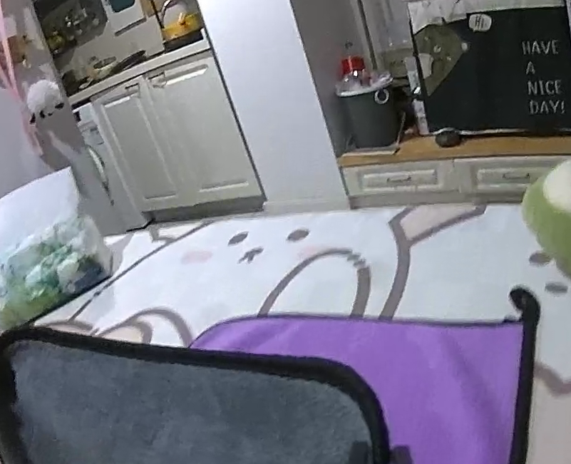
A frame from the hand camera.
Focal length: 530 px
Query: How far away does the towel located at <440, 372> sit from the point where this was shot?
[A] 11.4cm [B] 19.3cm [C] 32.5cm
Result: C
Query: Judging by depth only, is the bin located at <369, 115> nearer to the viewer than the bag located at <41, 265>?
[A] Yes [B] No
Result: B
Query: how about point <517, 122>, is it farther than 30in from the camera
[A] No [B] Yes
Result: B
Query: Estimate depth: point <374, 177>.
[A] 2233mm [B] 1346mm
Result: A
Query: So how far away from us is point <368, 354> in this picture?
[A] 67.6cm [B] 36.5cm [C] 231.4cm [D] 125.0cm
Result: B
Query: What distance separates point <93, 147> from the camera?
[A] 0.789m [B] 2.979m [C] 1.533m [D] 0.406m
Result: B
